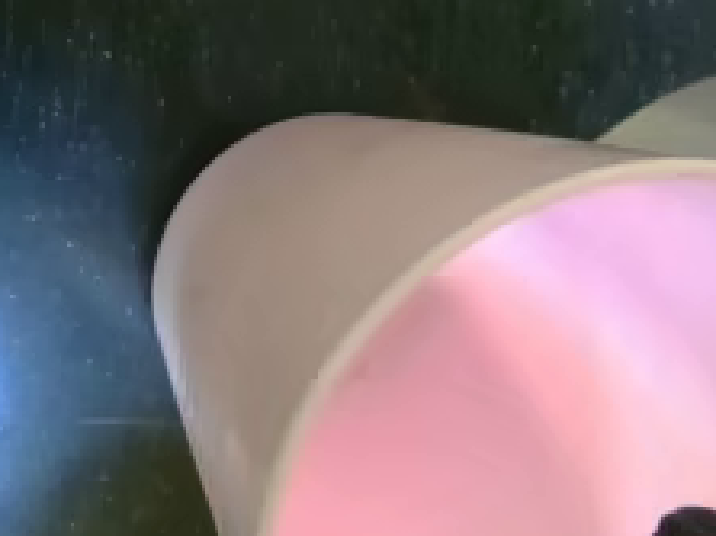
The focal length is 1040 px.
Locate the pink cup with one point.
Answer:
(547, 508)

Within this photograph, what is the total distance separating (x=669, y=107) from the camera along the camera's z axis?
8.25 inches

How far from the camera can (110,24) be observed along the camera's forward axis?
6.09 inches

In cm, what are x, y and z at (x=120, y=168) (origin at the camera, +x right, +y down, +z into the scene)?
(-3.8, -1.6, 16.3)

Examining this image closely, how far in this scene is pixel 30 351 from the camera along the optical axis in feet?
0.540

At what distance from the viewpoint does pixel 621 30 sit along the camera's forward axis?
0.652 feet

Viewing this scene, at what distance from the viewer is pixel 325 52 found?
6.83 inches

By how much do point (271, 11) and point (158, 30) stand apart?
0.062 feet

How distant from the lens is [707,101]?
213mm

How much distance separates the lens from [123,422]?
0.581 ft

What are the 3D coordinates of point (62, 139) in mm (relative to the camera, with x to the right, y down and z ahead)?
(-45, -20, 156)

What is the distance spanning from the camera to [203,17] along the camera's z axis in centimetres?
16.2

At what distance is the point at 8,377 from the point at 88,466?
23 mm
